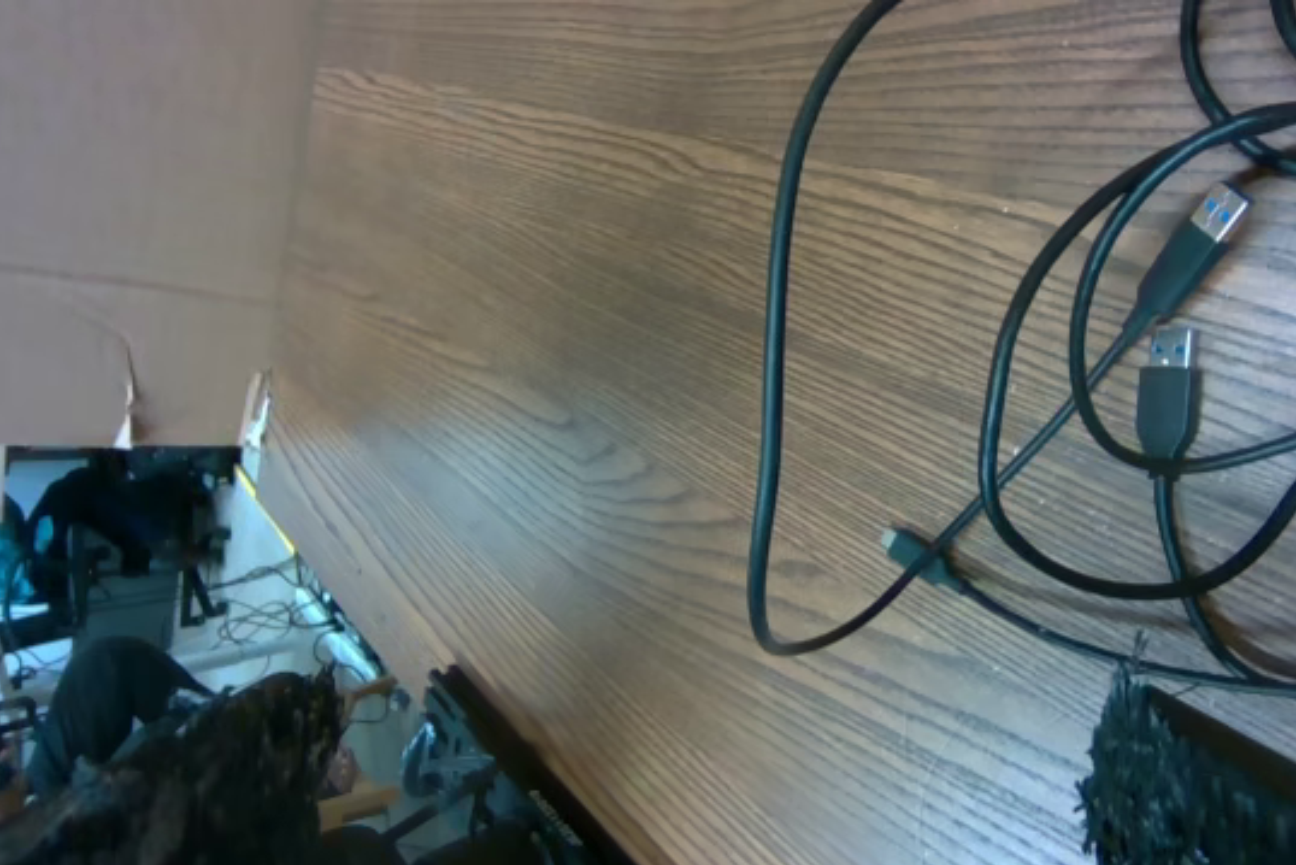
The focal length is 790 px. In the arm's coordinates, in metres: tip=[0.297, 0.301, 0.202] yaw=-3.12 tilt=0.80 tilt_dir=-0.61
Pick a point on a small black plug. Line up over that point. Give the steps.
Small black plug: at (914, 552)
Spot straight below the gripper: (1134, 542)
Offset right in the picture ~ -0.076 m
Offset up in the picture ~ -0.009 m
Picture right, in the arm's axes = (cos(yaw), sin(yaw)) = (cos(-3.12), sin(-3.12)) = (-1.000, -0.022)
Picture up, in the arm's axes = (-sin(yaw), cos(yaw)) = (0.022, -1.000)
Move = offset right * picture right + offset up * picture up = -0.076 * (-1.000, -0.022) + (-0.009) * (0.022, -1.000) = (0.076, 0.011) m
New position = tip + move = (0.297, 0.301) + (0.076, 0.011) = (0.373, 0.312) m
Length of the move = sqrt(0.076**2 + 0.011**2) = 0.077 m
Lined up before moving (within 0.02 m)? 0.077 >= 0.02, so no
